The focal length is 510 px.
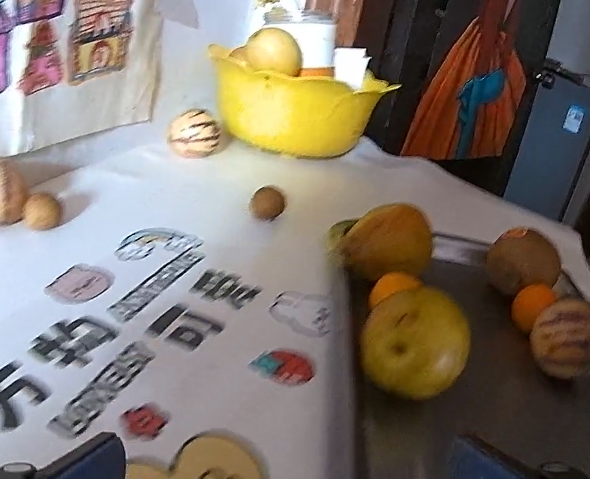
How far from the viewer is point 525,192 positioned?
176.2 cm

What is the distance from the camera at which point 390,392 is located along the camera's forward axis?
0.774ft

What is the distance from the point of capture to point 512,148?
4.747 feet

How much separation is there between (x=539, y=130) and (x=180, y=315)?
5.749 ft

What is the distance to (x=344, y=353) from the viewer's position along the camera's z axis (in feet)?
0.788

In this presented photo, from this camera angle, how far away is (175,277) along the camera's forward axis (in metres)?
0.292

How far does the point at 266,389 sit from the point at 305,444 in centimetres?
3.5

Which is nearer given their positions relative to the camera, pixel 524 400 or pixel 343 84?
pixel 524 400

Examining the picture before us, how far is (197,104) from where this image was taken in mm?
582

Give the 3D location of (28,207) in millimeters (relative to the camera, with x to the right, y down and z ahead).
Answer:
(-175, -26, 302)

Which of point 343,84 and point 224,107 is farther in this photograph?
point 224,107

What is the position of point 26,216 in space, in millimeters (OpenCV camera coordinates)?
(-177, -20, 303)

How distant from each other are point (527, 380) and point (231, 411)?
0.173 metres

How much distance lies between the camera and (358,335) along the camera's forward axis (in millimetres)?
266

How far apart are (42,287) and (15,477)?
19.7 centimetres

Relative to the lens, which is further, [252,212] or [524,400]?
[252,212]

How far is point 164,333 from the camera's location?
0.798ft

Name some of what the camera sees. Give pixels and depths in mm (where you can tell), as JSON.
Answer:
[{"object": "striped fruit", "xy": [194, 133], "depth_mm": 476}, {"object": "mango", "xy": [386, 240], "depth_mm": 309}, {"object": "brown kiwi", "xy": [522, 259], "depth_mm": 326}, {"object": "small orange", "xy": [392, 288]}, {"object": "yellow bowl", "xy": [292, 113], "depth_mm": 497}, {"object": "striped melon", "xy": [564, 334], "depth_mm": 253}]
